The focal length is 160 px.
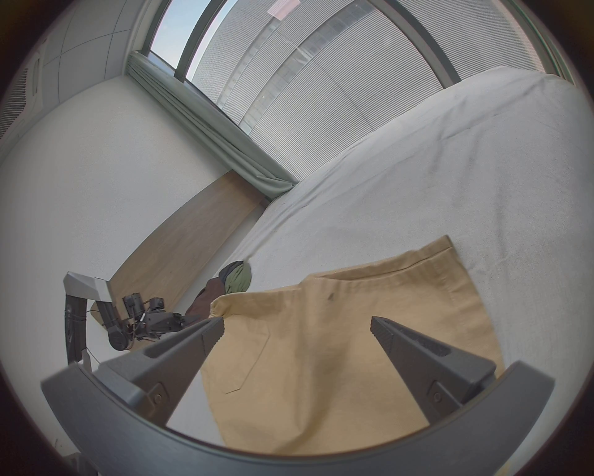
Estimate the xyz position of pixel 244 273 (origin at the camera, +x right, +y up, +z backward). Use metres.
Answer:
(-0.163, -0.109, -0.486)

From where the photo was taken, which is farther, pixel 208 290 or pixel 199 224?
pixel 199 224

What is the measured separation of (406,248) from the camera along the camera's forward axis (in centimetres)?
16.2

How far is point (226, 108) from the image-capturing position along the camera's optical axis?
1.055m

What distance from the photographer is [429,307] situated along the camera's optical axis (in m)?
0.092

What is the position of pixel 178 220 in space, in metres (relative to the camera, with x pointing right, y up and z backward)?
(-0.766, 0.123, -0.905)

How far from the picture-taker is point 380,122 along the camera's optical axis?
79.1 cm

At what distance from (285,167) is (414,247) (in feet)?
4.182

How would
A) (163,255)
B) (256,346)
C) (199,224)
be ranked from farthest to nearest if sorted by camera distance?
(199,224)
(163,255)
(256,346)

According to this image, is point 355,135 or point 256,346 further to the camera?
point 355,135

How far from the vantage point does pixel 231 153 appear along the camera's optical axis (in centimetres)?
111.5

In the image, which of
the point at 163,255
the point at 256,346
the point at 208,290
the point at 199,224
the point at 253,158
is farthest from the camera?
the point at 253,158

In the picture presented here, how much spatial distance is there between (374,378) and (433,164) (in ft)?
1.052

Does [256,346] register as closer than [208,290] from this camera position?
Yes

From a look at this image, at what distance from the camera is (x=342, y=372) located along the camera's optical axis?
109mm

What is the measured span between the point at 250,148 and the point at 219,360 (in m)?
1.288

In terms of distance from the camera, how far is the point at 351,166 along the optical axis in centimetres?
54.0

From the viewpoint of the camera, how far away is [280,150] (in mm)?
1176

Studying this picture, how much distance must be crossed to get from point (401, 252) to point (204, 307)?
549mm

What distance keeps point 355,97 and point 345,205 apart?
0.907 metres

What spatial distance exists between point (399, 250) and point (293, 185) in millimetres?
1179

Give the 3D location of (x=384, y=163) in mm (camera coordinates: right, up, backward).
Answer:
(230, 195, -359)

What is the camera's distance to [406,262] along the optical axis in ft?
0.454
